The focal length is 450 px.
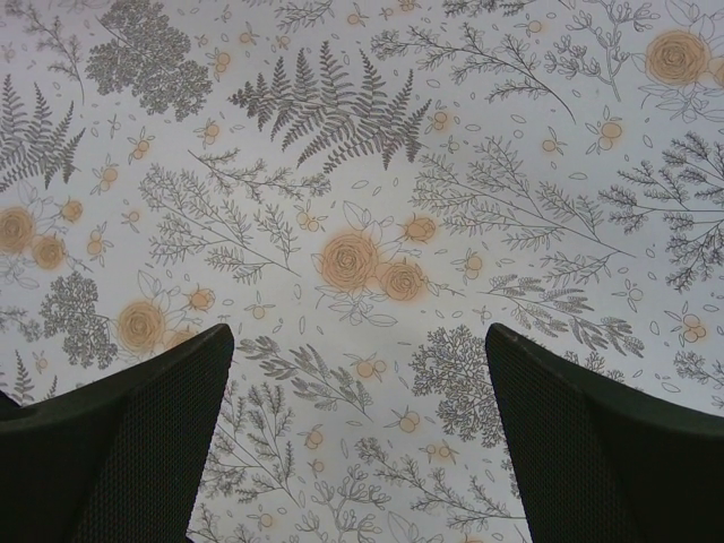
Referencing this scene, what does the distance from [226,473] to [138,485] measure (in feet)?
0.864

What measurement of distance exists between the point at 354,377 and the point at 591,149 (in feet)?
0.749

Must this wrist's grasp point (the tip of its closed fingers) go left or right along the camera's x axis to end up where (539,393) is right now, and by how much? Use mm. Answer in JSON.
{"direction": "right", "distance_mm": 43}

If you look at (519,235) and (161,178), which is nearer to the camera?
(519,235)

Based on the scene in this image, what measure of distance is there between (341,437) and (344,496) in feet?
0.132

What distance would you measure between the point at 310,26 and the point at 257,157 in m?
0.112

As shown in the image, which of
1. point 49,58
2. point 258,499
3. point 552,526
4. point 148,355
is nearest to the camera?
point 552,526

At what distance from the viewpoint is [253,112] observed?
0.347 metres

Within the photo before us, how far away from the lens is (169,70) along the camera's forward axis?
1.187ft

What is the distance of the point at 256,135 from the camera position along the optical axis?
0.344 m

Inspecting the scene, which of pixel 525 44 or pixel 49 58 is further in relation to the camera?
pixel 49 58

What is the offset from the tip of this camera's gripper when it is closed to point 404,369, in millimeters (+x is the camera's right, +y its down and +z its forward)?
(31, 46, 161)

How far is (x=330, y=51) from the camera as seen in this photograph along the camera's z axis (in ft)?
1.120

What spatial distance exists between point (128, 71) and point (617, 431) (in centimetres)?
42.7

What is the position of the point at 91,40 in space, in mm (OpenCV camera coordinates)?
(-233, -203, 377)

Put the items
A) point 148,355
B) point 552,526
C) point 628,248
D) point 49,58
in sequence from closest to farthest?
point 552,526
point 628,248
point 148,355
point 49,58

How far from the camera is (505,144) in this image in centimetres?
31.4

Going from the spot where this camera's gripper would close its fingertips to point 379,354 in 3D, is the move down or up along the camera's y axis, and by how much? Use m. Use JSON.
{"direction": "down", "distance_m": 0.036}

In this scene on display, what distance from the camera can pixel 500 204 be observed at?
311 millimetres

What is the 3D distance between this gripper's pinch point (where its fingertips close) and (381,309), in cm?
16.8

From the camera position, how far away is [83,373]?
1.143ft

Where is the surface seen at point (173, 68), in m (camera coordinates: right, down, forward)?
(-0.155, -0.171, 0.361)

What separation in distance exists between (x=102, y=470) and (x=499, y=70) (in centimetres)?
33.7

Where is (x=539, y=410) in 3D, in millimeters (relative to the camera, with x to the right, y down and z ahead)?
(42, 32, 104)

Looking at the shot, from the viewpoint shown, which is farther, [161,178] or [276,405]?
[161,178]

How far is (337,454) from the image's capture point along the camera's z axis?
0.312 meters

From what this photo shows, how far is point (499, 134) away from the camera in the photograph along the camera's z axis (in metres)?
0.315
